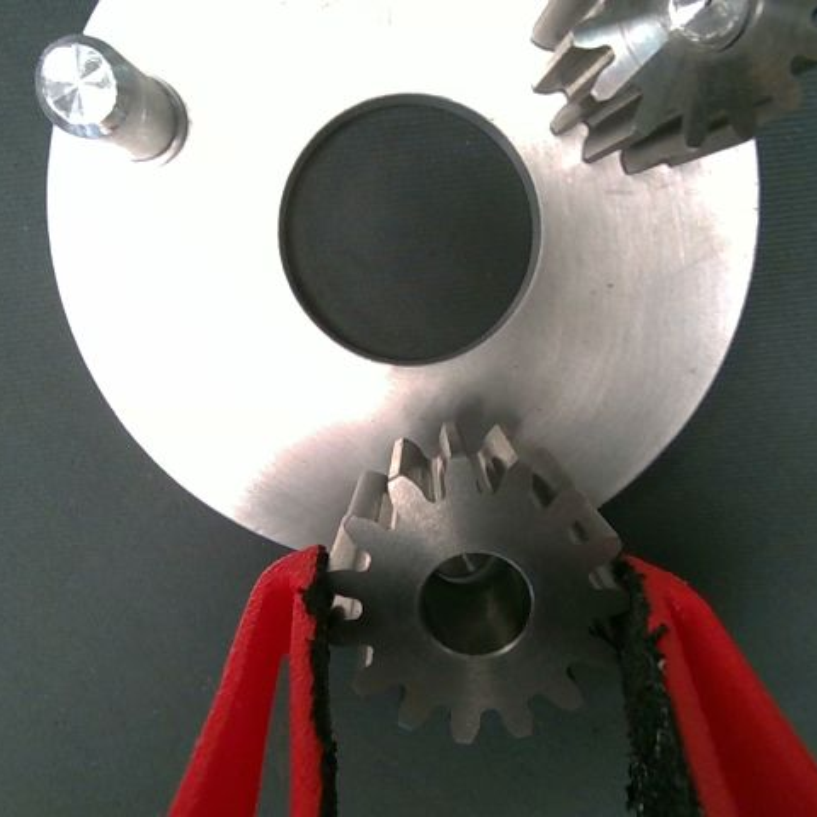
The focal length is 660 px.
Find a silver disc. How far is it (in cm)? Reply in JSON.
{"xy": [252, 407], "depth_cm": 13.0}
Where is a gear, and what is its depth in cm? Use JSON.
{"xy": [450, 514], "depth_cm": 8.7}
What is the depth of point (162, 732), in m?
0.155
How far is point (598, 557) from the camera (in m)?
0.088
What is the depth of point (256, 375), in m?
0.129
